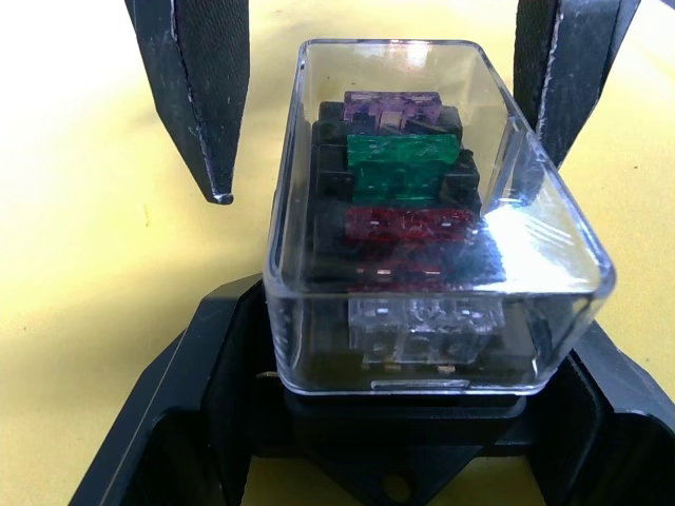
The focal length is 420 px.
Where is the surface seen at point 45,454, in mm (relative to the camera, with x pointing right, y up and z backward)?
(-57, -39, -80)

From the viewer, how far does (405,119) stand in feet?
0.26

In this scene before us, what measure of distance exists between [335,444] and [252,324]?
2.4 cm

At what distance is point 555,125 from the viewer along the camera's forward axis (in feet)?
0.25

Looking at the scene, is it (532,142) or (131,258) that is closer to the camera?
(532,142)

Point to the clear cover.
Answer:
(423, 190)

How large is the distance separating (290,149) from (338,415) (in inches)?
1.76

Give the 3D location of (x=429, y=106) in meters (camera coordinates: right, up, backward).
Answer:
(0.018, 0.028, -0.080)

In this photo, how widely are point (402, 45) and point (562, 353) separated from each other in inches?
2.95

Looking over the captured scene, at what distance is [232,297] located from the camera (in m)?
0.07

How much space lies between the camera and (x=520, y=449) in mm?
71

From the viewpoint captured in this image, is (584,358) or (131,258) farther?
(131,258)

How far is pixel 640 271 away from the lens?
10.5 cm

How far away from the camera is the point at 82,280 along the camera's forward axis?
0.11m

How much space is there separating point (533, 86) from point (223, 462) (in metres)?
0.08

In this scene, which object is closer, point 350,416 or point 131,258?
point 350,416

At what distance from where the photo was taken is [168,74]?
73 millimetres

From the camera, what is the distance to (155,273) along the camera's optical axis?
0.348ft
